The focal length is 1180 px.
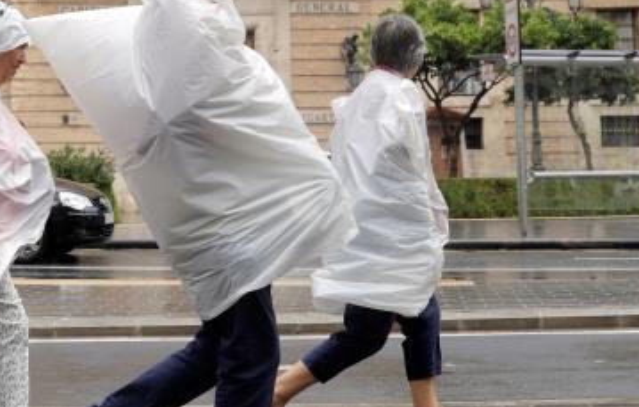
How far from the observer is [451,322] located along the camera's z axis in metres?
9.02

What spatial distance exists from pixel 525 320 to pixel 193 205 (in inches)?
223

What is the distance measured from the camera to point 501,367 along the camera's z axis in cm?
733

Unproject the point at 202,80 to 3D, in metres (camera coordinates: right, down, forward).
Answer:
(-0.38, -0.40, 3.78)

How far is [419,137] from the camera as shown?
5324 millimetres

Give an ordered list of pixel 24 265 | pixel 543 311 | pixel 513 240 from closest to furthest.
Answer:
pixel 543 311 → pixel 24 265 → pixel 513 240

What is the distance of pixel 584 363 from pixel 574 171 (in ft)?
43.6

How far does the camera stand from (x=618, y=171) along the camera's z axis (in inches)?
805

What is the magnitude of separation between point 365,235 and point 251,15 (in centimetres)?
2853

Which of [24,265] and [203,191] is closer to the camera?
[203,191]

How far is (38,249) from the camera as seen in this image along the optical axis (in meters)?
14.8

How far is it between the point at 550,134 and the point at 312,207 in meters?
16.9

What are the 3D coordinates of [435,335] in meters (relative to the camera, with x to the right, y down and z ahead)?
(0.50, 0.58, 5.35)

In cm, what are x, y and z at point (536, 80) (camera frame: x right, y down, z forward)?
(376, -215, 2087)

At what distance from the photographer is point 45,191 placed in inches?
189

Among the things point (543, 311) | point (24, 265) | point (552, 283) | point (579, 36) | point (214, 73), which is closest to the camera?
point (214, 73)

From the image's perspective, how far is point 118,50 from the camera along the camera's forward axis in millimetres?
4006

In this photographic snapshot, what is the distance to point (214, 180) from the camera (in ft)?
12.7

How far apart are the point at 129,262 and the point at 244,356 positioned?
11.5m

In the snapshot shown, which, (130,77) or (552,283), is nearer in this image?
(130,77)

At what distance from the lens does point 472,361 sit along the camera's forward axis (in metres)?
7.52

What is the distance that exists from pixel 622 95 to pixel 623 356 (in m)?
13.7

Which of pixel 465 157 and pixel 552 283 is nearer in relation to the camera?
pixel 552 283
